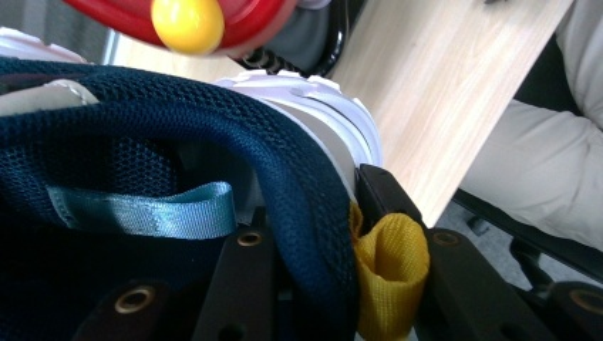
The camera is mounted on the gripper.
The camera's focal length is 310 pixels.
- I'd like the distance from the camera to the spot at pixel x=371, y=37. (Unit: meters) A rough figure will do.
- roughly 0.44 meters
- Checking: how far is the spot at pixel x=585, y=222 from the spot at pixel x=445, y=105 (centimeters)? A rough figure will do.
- roughly 31 centimeters
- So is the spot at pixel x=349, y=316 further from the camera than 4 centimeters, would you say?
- yep
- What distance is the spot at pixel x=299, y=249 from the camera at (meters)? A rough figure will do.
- roughly 0.07 meters
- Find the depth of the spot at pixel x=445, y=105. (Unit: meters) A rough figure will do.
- roughly 0.44 meters
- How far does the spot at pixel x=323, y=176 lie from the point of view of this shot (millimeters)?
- roughly 77 millimeters
